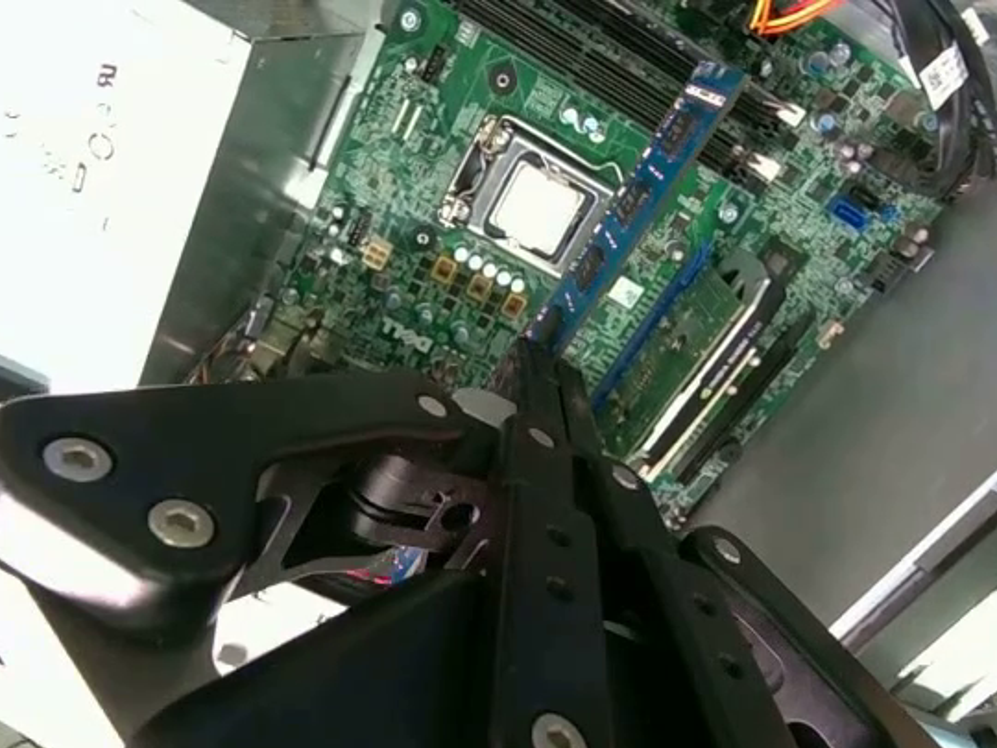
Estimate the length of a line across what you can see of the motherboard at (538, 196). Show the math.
True size ~ 24.7 cm
Edges: (348, 126), (854, 313)
Apparent size = sqrt((854 - 348)**2 + (313 - 126)**2) = 539 px
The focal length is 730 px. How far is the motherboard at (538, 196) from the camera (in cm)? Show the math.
Depth = focal length * true size / apparent size = 730 * 24.7 / 539 = 33.5 cm
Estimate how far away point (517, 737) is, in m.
0.064
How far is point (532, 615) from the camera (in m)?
0.079
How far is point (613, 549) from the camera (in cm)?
11.2
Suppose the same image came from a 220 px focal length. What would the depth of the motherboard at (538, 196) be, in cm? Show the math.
Depth = focal length * true size / apparent size = 220 * 24.7 / 539 = 10.1 cm
